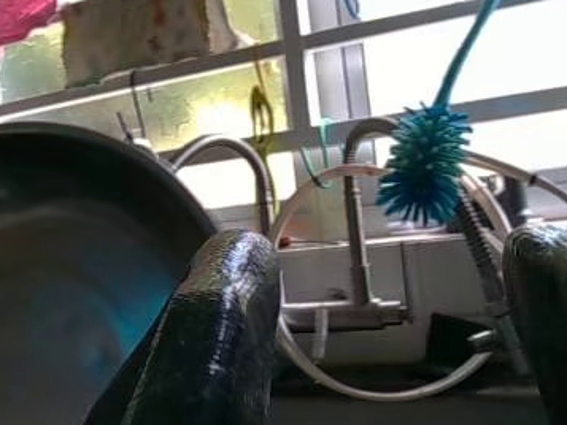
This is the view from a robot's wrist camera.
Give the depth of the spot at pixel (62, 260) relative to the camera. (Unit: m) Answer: 0.248m.
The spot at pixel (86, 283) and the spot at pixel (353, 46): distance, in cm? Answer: 54.2cm.
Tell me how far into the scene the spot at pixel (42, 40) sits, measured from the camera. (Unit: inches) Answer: 34.6in.
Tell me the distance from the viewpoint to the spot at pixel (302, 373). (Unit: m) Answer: 0.650m.
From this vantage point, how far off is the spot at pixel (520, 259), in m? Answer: 0.096m.
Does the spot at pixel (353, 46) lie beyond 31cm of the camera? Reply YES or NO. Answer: YES.
